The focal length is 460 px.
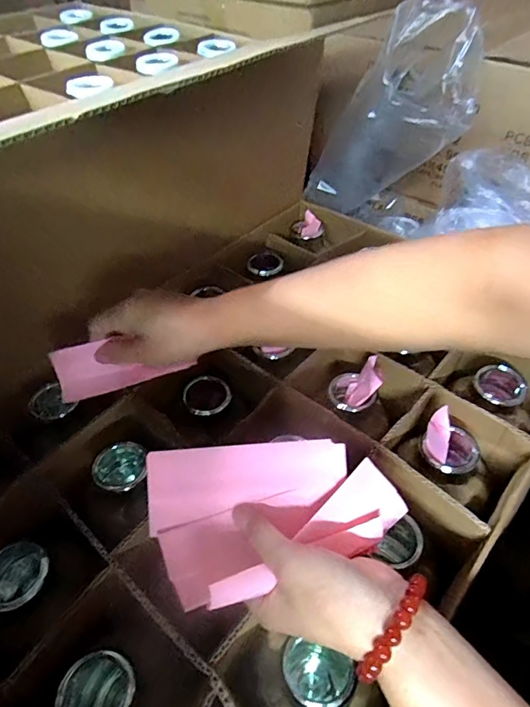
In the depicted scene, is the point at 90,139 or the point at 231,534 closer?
the point at 231,534

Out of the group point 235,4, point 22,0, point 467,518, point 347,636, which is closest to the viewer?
point 347,636

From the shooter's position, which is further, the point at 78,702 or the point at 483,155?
the point at 483,155

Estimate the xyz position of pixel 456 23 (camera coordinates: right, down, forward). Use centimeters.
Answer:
(24.5, -42.3, 60.0)

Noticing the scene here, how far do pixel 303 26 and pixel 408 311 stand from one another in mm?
786

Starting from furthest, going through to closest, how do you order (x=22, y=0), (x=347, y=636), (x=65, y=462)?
(x=22, y=0), (x=65, y=462), (x=347, y=636)

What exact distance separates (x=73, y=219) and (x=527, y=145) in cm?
60.8

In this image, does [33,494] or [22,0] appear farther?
[22,0]

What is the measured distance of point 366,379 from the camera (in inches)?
19.07

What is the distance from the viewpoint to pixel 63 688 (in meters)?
0.303

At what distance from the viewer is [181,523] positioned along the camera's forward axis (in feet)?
1.021

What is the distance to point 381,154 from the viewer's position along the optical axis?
0.644 meters

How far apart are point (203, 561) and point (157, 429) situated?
0.694ft

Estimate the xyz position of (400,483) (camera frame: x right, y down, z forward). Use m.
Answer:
(0.128, 0.123, 0.435)

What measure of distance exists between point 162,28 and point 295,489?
77.9 centimetres

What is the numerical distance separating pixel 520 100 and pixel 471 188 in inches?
4.67

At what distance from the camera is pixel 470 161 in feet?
2.124

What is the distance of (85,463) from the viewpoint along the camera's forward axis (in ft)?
1.472

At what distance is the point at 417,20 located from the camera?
0.589 m

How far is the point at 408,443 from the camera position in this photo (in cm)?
51.1

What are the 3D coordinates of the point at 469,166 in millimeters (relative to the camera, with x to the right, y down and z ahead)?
(287, -262, 656)

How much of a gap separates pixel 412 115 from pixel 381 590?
0.509 metres

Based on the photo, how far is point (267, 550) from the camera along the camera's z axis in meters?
0.290
